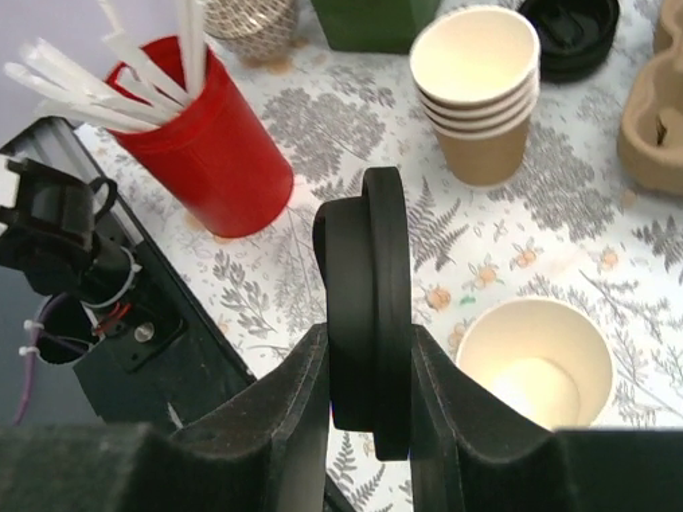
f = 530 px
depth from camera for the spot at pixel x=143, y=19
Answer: 27.5 inches
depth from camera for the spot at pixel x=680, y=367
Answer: 13.6 inches
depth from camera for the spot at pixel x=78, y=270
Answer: 18.0 inches
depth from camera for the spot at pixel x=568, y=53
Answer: 18.0 inches
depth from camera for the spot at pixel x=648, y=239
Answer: 15.4 inches
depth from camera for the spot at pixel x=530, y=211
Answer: 17.1 inches
